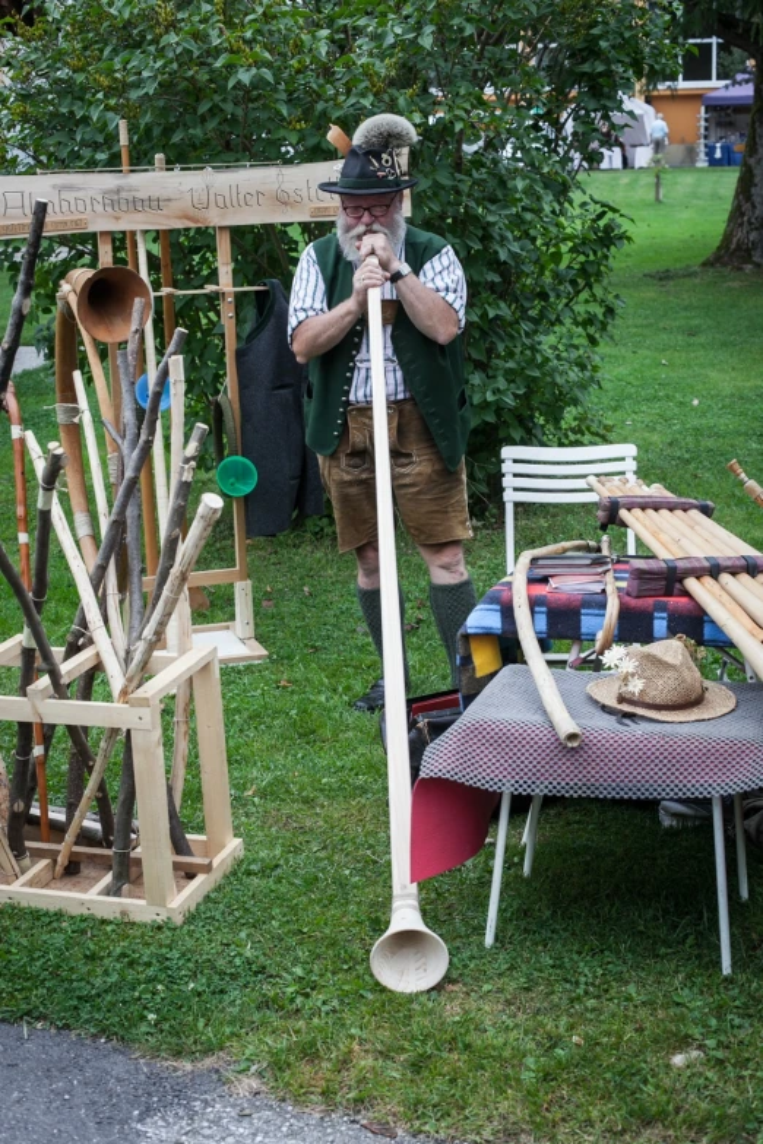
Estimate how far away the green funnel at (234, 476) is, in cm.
563.3
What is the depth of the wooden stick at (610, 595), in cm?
348.2
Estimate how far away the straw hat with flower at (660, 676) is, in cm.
330.9
